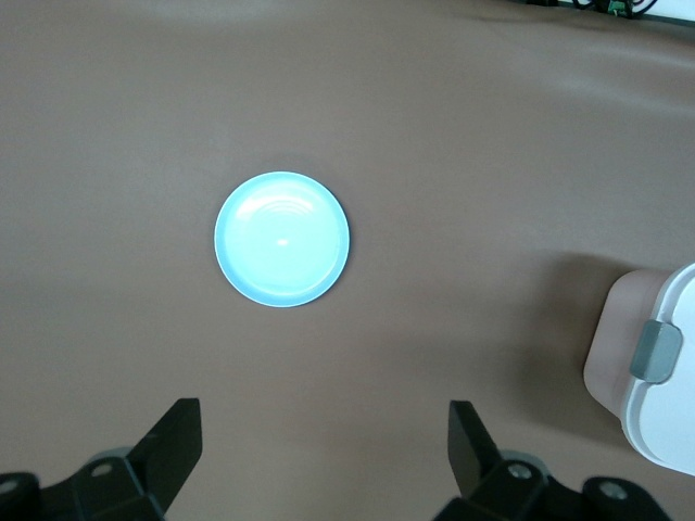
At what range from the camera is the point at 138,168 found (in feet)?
1.941

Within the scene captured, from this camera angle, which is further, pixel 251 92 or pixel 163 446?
pixel 251 92

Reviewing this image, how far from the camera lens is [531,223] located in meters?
0.591

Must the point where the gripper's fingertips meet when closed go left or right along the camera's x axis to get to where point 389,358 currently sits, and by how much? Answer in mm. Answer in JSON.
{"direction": "right", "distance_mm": 65}

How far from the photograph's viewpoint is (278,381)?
60.9 cm

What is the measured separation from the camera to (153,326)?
1.989 feet

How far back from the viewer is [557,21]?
57.3 cm

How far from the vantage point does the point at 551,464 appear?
61.3 cm

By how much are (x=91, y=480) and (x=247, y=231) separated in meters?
0.504

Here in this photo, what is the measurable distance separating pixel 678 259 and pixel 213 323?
668 millimetres

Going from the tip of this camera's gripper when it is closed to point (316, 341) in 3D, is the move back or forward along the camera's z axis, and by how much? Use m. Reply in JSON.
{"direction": "forward", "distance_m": 0.440}

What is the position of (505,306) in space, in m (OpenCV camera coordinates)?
(0.220, 0.059, 0.599)

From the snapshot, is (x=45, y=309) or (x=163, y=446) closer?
(x=163, y=446)

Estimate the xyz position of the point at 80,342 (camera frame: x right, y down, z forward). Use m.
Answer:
(-0.394, 0.113, 0.609)

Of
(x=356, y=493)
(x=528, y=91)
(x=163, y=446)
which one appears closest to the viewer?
(x=163, y=446)

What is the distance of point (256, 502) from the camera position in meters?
0.621

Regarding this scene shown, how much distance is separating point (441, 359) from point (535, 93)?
0.395 metres

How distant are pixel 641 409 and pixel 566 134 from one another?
364 millimetres

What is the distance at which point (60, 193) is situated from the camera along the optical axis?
0.595 m

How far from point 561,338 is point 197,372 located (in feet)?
1.735

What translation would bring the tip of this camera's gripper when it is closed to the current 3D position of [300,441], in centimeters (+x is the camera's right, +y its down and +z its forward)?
(-6.4, 19.6, 45.0)

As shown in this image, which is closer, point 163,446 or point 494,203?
point 163,446

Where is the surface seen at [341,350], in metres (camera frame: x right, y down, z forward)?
(-0.014, 0.122, 0.605)

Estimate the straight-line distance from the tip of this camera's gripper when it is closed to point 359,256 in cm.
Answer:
43.9

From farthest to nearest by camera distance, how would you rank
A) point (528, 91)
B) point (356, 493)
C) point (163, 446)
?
point (356, 493), point (528, 91), point (163, 446)

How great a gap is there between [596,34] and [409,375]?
0.540m

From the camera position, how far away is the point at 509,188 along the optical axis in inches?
23.14
